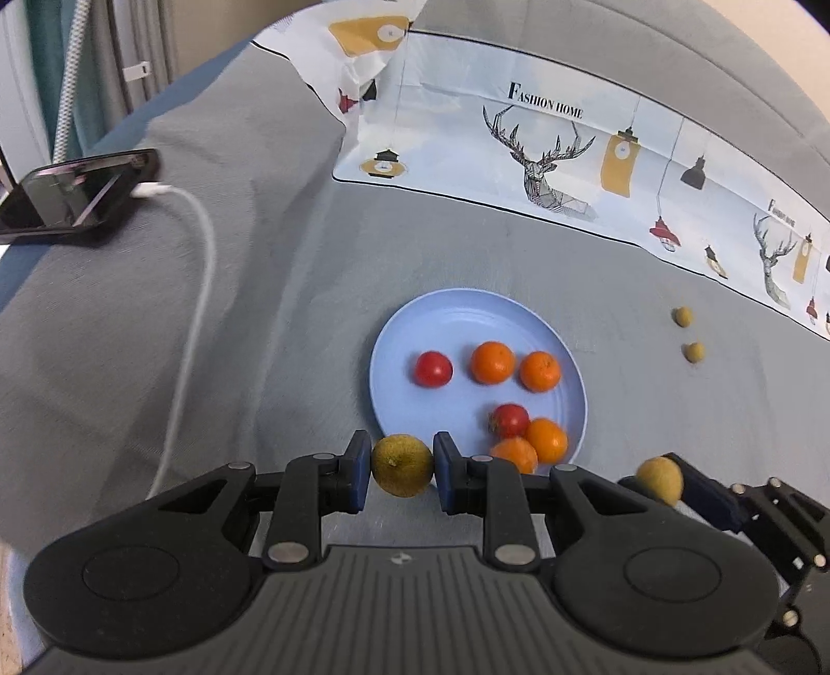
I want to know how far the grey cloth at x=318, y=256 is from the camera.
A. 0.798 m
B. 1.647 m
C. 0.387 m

C

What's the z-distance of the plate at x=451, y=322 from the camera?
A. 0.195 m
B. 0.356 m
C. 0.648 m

B

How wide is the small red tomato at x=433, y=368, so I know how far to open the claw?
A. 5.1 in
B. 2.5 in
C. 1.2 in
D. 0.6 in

C

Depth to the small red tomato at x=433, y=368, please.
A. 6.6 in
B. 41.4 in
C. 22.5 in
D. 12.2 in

D

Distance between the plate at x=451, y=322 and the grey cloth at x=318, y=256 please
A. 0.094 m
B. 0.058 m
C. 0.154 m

C

